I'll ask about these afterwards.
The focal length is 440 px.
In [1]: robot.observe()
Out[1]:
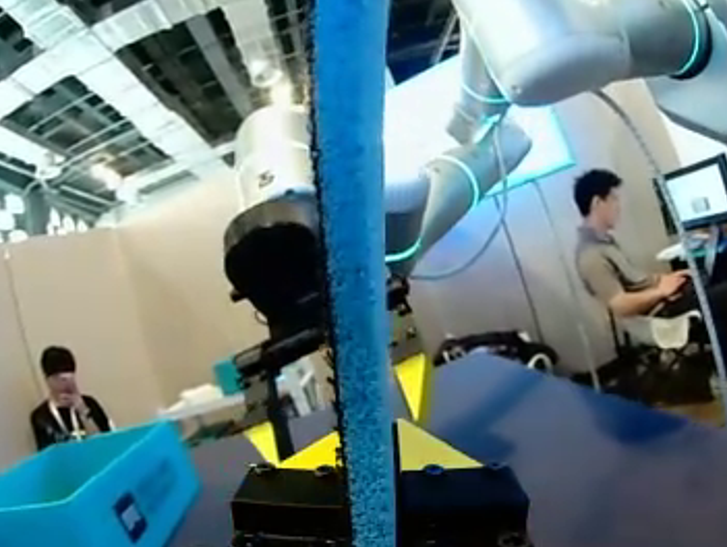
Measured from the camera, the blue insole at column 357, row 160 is 45 millimetres away.
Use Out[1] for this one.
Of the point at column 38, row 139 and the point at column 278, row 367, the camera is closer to the point at column 278, row 367.
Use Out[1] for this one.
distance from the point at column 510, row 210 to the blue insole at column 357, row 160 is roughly 2215 millimetres
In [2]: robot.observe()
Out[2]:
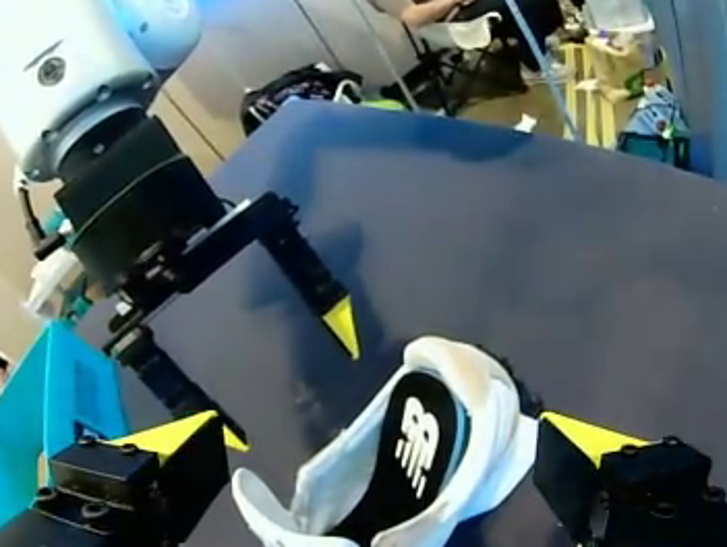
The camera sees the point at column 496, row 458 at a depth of 230 millimetres.
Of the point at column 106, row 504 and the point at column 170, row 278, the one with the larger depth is the point at column 170, row 278.
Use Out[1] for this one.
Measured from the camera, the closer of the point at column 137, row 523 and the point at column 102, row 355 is the point at column 137, row 523.
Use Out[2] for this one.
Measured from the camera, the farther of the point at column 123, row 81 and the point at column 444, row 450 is the point at column 444, row 450.
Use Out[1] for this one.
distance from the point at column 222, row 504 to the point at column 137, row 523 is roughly 173 millimetres
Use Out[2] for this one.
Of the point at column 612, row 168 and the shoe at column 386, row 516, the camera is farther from the point at column 612, row 168.
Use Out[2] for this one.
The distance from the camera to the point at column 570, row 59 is 1843 millimetres.
